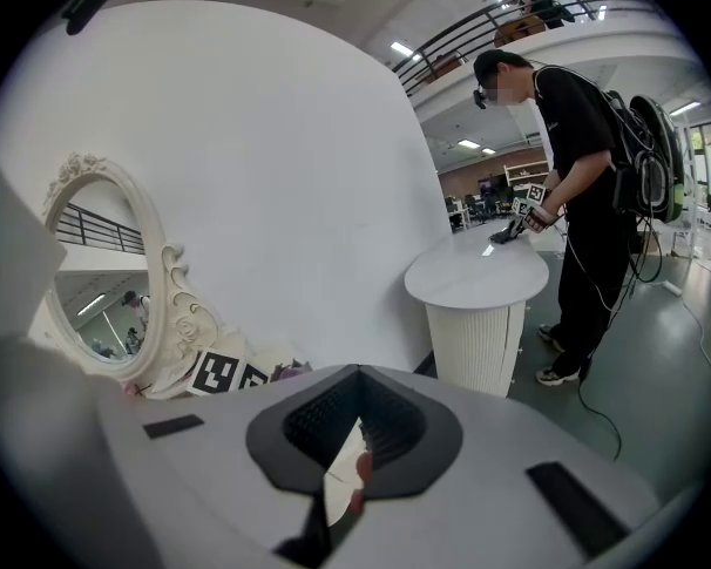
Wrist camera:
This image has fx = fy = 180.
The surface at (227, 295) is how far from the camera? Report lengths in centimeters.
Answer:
46 centimeters
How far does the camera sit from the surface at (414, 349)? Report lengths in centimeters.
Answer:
99 centimeters
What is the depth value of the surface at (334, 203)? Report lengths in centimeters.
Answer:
63 centimeters
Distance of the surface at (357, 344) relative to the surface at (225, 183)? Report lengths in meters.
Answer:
0.76 meters
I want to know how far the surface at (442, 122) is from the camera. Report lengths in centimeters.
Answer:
272 centimeters
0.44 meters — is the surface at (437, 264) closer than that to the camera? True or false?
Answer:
false
